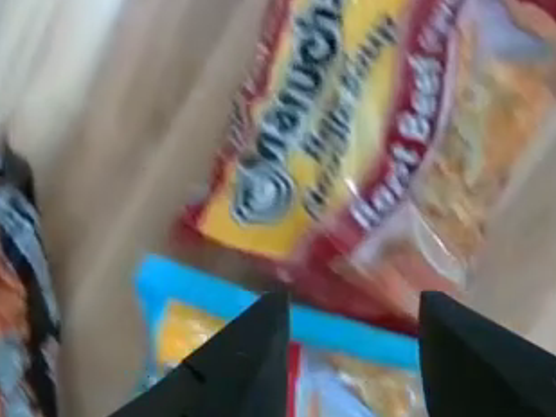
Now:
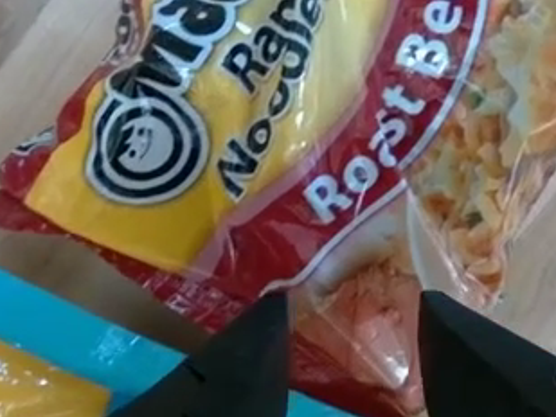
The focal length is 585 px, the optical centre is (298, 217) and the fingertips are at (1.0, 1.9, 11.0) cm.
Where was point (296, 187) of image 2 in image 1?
[346, 210]
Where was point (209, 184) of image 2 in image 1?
[298, 212]
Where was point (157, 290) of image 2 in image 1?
[275, 270]
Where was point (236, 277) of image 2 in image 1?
[316, 260]
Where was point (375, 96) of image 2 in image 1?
[388, 153]
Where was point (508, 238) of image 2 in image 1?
[480, 222]
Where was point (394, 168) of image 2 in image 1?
[403, 194]
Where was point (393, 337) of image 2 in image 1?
[408, 290]
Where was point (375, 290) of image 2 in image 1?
[397, 263]
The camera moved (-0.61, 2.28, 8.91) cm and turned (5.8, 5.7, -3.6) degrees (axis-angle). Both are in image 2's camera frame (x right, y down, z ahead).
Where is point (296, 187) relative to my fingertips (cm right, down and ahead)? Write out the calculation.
In image 1: (346, 210)
Lens distortion: small
With the camera's turn undone = (346, 210) rotated by (-5.8, -5.7, 3.6) degrees = (286, 271)
Shift in y = 271 - 187 = 84 px
Pixels from centre = 271 - 217 = 54 px
Depth = (focal length * move down - pixels from centre * move ahead) / shift = (585 * 2.28 - 54 * 8.91) / 84 = (1333.8 - 481.14) / 84 = 852.66 / 84 = 10.2 cm
Right of the camera = (x - centre x) * depth / focal length = (296 - 298) * 10.2 / 585 = 0.0 cm
Down from the camera = (y - centre y) * depth / focal length = (187 - 217) * 10.2 / 585 = -0.5 cm
From the fingertips = (right, down, depth) - fingertips = (0.0, -0.5, 10.2) - (1.0, 1.9, 11.0) = (-1.0, -2.4, -0.8) cm
Between the fingers? no
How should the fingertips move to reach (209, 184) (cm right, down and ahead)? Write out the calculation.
In image 1: (298, 212)
Lens distortion: small
With the camera's turn undone = (298, 212) rotated by (-5.8, -5.7, 3.6) degrees = (238, 270)
Shift in y = 270 - 184 = 86 px
Pixels from centre = 270 - 217 = 53 px
Depth = (focal length * move down - pixels from centre * move ahead) / shift = (585 * 2.28 - 53 * 8.91) / 86 = (1333.8 - 472.23) / 86 = 861.57 / 86 = 10.0 cm
Right of the camera = (x - centre x) * depth / focal length = (209 - 298) * 10.0 / 585 = -1.5 cm
Down from the camera = (y - centre y) * depth / focal length = (184 - 217) * 10.0 / 585 = -0.6 cm
From the fingertips = (right, down, depth) - fingertips = (-1.5, -0.6, 10.0) - (1.0, 1.9, 11.0) = (-2.5, -2.5, -1.0) cm
Between the fingers? no
